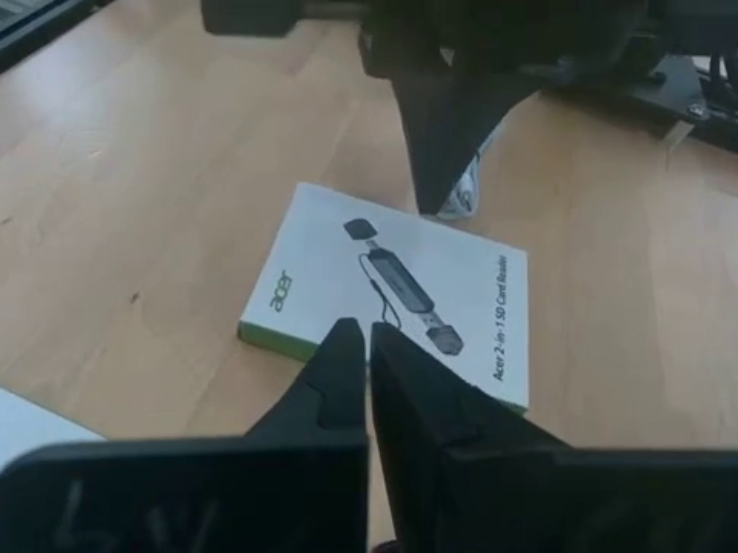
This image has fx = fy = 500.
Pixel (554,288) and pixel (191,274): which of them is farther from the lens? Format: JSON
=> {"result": "pixel (554,288)"}
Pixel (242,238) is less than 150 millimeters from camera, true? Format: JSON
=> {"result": false}
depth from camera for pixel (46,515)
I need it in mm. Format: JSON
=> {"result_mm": 33}
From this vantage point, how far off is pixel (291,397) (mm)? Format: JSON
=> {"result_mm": 70}
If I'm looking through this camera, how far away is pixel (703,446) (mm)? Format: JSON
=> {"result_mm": 225}
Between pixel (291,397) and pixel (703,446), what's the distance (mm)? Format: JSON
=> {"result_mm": 226}
